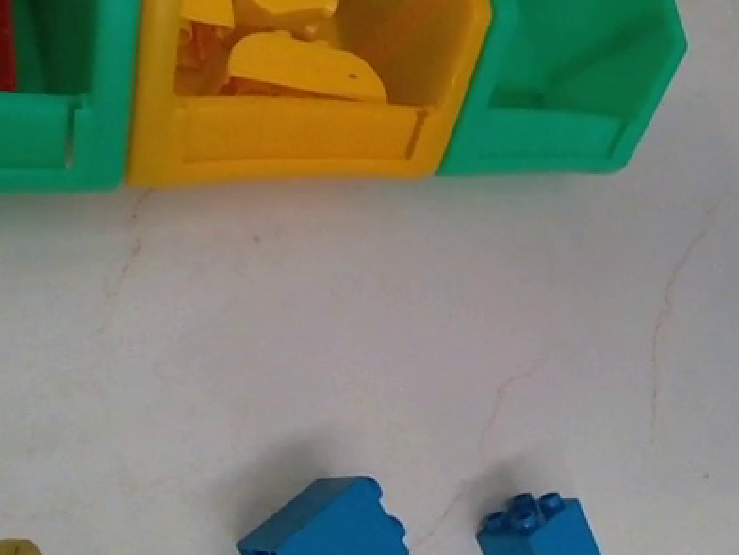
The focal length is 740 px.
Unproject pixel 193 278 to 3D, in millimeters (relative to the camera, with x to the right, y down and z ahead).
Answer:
(-61, 0, 261)

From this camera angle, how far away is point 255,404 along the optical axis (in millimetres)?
261

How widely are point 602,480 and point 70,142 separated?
0.269 metres

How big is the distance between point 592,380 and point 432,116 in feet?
0.528

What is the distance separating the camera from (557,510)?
285mm

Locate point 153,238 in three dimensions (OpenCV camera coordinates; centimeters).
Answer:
(-7.3, -1.3, 25.7)

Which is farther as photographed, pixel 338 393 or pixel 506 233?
pixel 506 233

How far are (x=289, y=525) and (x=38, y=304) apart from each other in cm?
10.4

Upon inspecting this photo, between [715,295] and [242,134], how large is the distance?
317mm

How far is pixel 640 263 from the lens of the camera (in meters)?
0.398

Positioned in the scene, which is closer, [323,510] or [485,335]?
[323,510]

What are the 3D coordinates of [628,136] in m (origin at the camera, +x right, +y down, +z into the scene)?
(0.123, -0.067, 0.347)

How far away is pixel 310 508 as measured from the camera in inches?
9.42

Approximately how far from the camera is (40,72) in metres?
0.240

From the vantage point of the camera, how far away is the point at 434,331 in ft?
1.023

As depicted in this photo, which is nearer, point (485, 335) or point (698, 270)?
point (485, 335)

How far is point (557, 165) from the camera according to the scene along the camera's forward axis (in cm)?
32.9

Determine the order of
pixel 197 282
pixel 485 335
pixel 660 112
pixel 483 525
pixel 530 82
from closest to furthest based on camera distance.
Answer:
pixel 197 282
pixel 483 525
pixel 485 335
pixel 530 82
pixel 660 112

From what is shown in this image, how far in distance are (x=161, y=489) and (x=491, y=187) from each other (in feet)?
0.659

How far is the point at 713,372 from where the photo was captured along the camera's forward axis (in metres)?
0.410

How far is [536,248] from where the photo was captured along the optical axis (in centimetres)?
35.7

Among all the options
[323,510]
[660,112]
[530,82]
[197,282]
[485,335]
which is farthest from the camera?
[660,112]

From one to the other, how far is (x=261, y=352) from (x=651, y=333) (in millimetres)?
225
